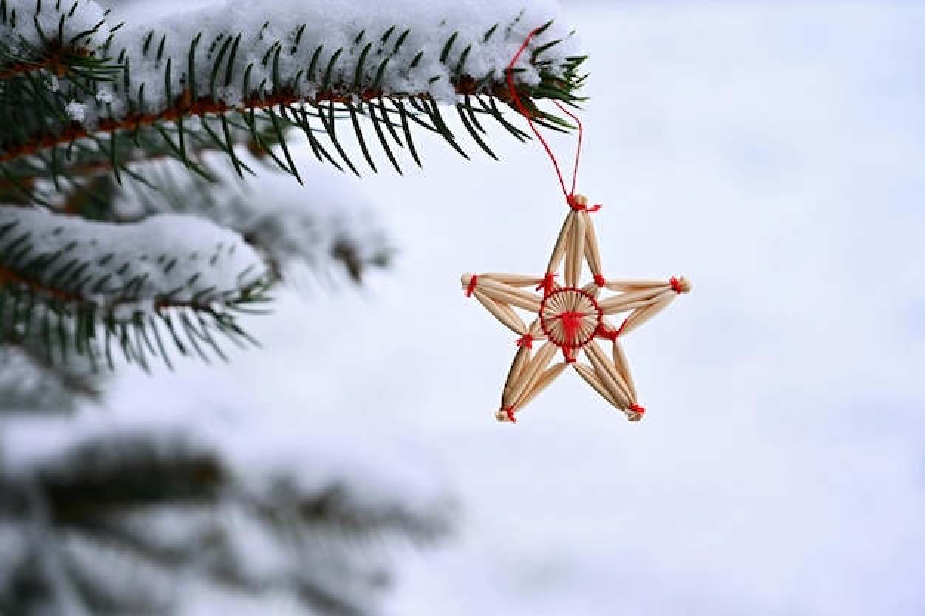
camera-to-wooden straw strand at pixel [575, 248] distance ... 39.1 centimetres.
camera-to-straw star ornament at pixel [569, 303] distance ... 39.8 centimetres.
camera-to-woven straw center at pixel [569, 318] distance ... 40.0 centimetres.
